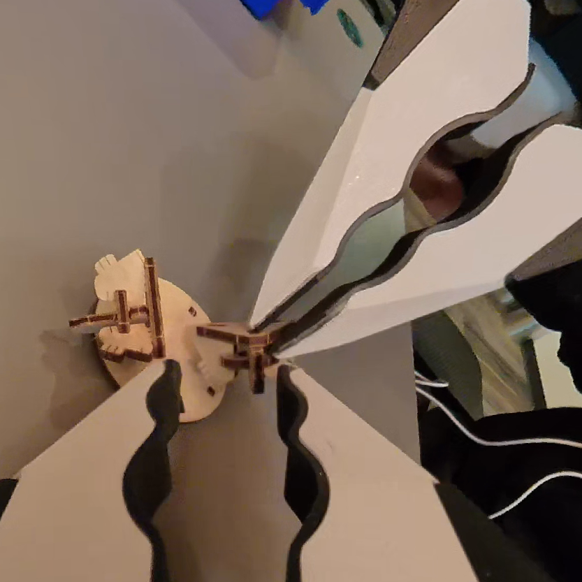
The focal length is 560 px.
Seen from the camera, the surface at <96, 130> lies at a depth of 22.2 centimetres.
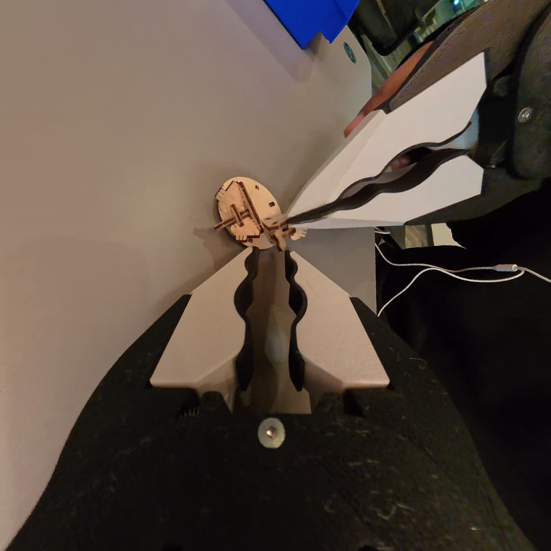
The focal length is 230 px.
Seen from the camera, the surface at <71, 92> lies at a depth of 11.3 centimetres.
